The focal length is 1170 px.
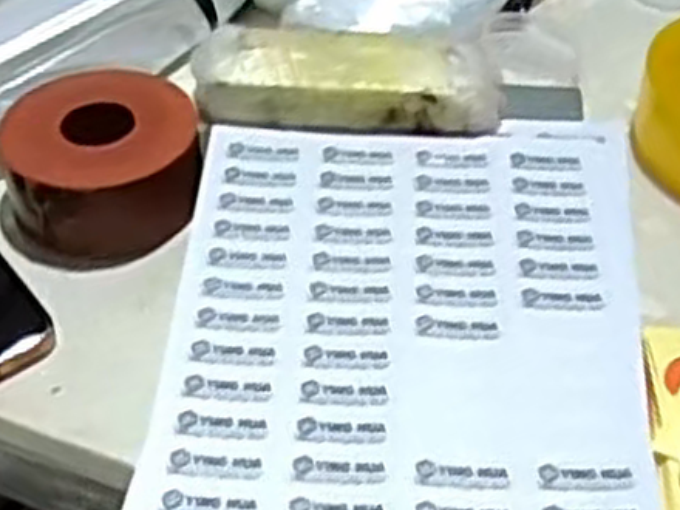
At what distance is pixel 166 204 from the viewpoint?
58.2cm

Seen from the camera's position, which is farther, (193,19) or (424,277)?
(193,19)

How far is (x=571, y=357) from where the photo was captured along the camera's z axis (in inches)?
19.81

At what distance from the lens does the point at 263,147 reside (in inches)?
23.55

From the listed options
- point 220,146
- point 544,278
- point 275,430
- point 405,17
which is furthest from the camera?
point 405,17

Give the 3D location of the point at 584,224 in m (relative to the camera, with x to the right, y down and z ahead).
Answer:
(0.119, -0.015, 0.562)

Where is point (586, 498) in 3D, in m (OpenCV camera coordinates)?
(0.095, 0.093, 0.453)

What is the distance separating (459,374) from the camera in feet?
1.63

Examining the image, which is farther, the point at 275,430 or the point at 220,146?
the point at 220,146

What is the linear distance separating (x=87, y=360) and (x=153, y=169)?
0.10 meters

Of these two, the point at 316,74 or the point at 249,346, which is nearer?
the point at 249,346

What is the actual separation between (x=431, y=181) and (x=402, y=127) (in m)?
0.04

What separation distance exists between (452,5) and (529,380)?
0.907ft

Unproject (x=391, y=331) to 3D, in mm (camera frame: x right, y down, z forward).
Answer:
(23, 33, 514)

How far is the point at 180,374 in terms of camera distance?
49.7 cm

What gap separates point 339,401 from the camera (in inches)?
19.14

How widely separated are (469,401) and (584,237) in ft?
0.38

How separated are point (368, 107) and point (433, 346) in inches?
5.88

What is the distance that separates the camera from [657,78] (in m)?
0.64

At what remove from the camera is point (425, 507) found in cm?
45.1

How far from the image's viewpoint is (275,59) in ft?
2.00

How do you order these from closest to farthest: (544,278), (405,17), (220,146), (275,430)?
(275,430) < (544,278) < (220,146) < (405,17)

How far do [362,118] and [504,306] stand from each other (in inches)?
5.41
